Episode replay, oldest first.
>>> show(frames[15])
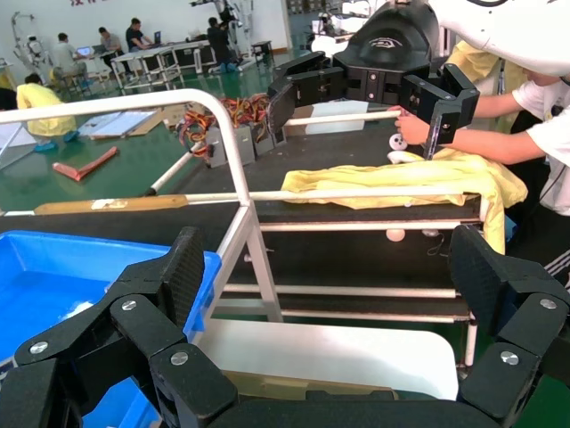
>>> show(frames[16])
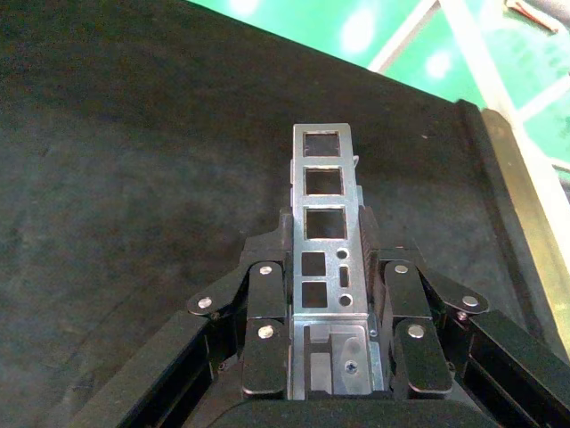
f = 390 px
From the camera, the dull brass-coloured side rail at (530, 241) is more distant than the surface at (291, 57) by 5.8 centimeters.
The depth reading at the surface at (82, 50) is 18.4 centimeters.
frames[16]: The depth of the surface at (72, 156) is 16.5 centimeters.
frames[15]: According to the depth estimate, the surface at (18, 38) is 558.3 centimeters from the camera.
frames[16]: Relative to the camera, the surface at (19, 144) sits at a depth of 15.7 centimeters.
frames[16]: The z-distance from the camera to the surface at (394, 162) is 26.6 centimeters.
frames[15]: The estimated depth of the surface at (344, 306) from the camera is 118.8 centimeters.
